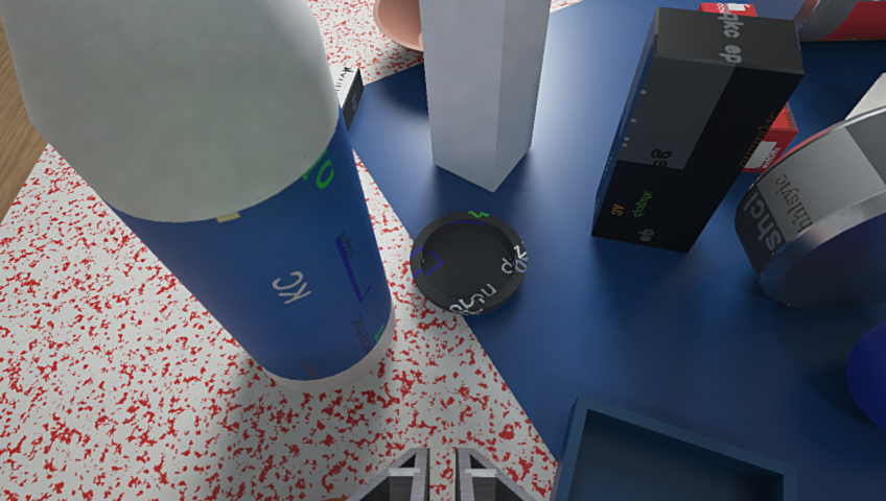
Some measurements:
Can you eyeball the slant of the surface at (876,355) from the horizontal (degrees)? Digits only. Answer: 69
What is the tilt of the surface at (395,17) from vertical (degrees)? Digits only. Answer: 46
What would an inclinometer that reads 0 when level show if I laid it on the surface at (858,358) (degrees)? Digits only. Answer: 89
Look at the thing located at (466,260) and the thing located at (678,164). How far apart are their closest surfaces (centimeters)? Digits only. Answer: 3.3
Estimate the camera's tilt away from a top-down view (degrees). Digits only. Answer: 33
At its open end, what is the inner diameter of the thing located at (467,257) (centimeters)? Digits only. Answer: 4.1
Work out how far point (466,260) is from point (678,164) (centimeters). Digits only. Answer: 9.2
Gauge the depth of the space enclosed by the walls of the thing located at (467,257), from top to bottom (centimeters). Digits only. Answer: 0.7
